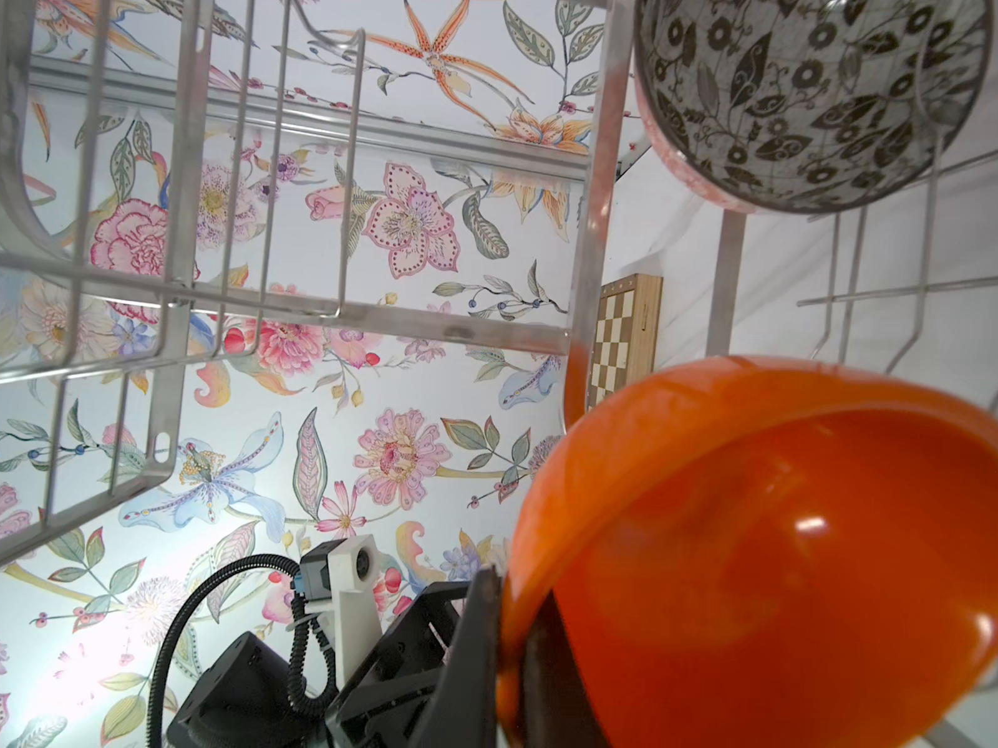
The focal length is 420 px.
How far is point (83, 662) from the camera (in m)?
0.626
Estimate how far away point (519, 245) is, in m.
0.683
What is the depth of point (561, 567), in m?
0.069
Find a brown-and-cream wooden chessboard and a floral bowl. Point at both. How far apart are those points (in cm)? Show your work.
Brown-and-cream wooden chessboard: at (630, 300), depth: about 43.9 cm
Floral bowl: at (784, 95), depth: about 18.4 cm
Gap in the image plane: about 5.1 cm
Depth gap = 43.9 - 18.4 = 25.5 cm
Total distance = sqrt(gap in the image plane^2 + depth gap^2) = sqrt(5.1^2 + 25.5^2) = 26.0 cm
